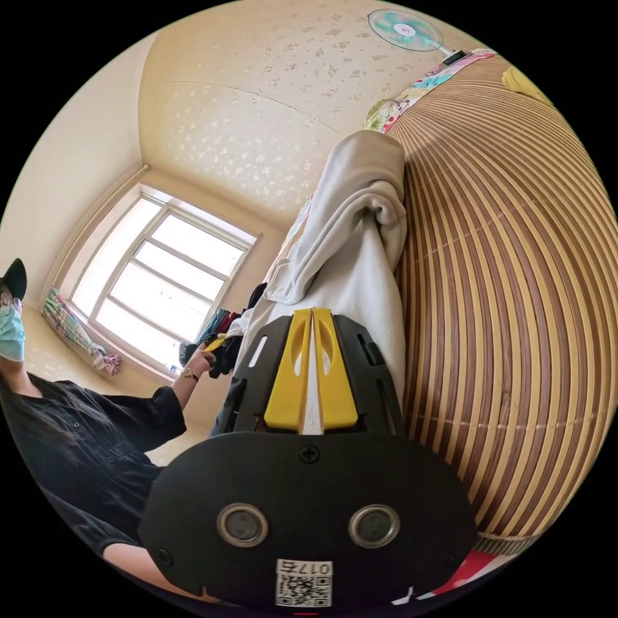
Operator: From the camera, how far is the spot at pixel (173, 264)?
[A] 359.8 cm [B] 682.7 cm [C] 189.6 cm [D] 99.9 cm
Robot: C
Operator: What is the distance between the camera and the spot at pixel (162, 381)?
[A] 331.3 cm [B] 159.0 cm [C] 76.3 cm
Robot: B
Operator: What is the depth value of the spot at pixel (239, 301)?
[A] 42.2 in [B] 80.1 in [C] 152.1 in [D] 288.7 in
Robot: B
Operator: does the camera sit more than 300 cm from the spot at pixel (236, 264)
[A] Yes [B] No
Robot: B
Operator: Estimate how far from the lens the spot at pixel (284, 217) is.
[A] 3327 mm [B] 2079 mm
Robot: B
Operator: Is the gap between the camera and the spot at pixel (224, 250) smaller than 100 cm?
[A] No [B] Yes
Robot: A
